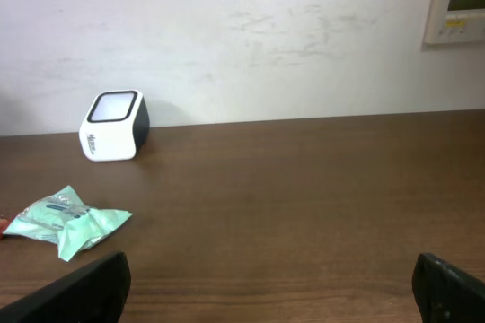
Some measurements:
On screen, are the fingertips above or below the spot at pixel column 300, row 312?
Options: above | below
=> above
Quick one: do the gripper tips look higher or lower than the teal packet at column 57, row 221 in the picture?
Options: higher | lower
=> lower
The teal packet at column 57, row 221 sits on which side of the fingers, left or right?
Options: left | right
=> left
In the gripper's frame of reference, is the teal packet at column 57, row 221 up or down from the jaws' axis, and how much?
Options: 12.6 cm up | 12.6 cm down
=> 12.6 cm down
